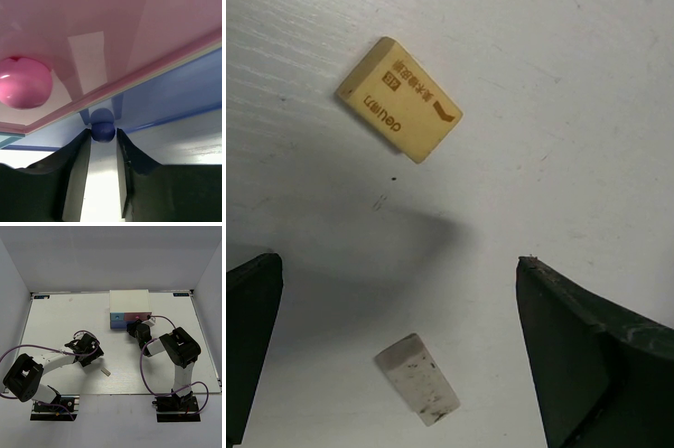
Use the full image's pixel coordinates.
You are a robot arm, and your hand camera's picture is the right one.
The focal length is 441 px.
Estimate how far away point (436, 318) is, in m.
0.199
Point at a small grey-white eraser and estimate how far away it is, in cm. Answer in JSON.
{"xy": [417, 379], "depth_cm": 19.6}
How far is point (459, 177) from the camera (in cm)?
16.5
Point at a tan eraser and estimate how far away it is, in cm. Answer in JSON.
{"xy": [399, 114], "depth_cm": 13.0}
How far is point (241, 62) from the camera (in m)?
0.118
